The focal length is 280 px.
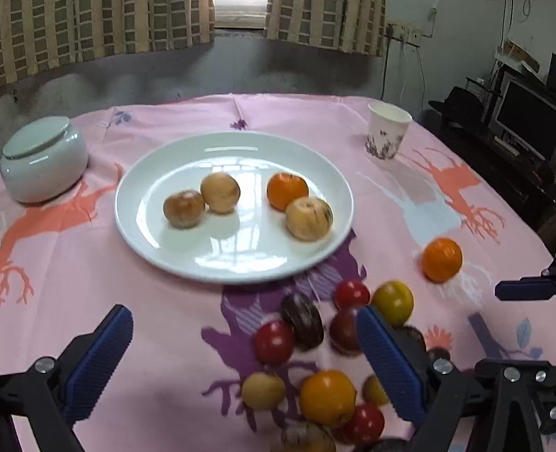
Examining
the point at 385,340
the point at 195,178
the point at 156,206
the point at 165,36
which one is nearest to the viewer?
the point at 385,340

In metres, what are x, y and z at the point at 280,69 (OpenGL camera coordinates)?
(0.025, 0.582, -0.940)

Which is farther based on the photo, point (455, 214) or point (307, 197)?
point (455, 214)

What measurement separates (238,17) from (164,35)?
27.3 centimetres

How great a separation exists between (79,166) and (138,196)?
0.123m

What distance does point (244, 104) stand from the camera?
517 millimetres

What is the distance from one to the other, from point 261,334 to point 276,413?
5.9cm

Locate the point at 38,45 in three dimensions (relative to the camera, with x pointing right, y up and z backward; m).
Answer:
(-0.745, 0.597, -0.517)

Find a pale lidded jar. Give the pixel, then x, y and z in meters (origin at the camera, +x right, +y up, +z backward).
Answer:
[44, 159], at (-0.279, 0.083, -0.249)

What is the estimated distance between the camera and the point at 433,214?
344 mm

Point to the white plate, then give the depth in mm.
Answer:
(151,229), 261 mm

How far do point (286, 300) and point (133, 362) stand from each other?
0.404ft

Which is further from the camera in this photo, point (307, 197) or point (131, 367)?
point (307, 197)

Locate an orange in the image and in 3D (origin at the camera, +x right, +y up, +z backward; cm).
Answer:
(288, 191), at (1.1, 3.5, -29.0)

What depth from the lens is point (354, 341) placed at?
0.605 feet

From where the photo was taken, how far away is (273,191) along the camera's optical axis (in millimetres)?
295

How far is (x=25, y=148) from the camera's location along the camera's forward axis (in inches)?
9.01

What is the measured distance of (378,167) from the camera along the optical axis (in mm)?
412

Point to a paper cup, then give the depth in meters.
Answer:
[388, 131], 0.382 meters

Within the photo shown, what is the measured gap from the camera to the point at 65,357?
0.202 ft

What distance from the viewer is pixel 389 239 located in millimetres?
305
